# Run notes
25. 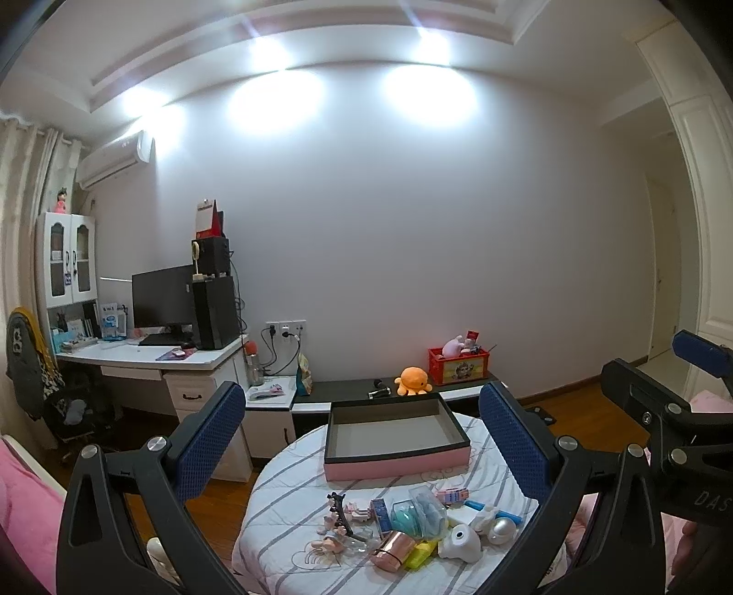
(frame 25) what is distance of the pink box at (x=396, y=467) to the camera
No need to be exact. 0.5m
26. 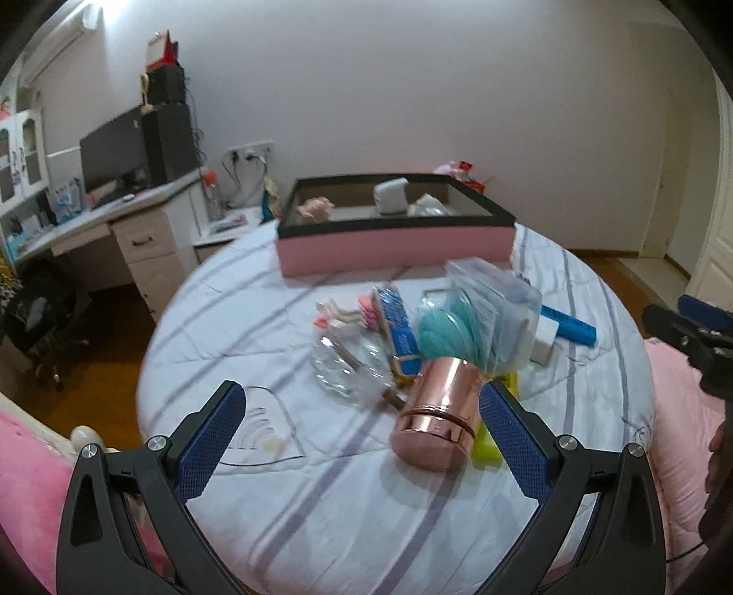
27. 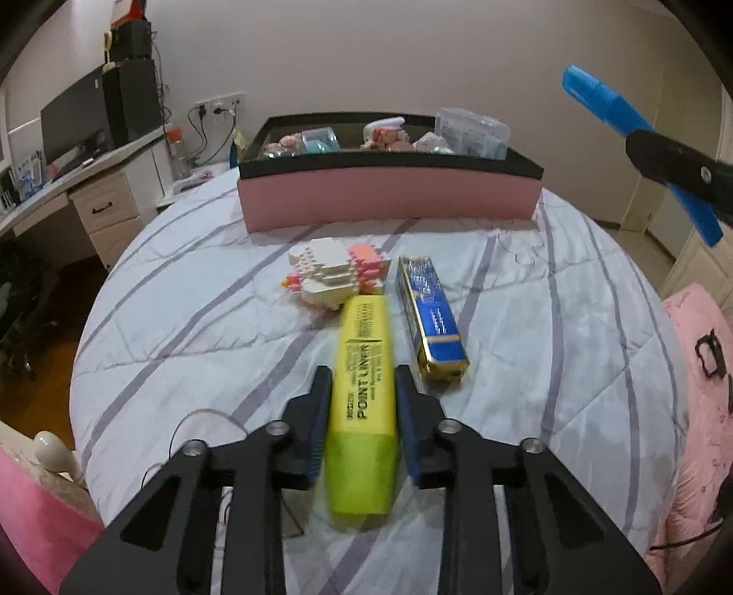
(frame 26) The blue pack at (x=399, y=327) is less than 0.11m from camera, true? no
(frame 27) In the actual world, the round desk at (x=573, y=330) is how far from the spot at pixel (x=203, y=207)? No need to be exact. 0.3m
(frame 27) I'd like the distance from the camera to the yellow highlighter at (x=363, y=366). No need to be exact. 0.1m
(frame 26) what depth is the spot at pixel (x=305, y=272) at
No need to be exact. 0.3m
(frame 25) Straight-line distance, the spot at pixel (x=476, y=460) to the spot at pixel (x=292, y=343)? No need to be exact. 1.3m
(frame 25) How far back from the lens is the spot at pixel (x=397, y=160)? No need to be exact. 1.5m
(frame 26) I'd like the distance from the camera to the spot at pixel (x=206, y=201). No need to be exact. 1.2m
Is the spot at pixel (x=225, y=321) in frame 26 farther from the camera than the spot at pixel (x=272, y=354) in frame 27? yes
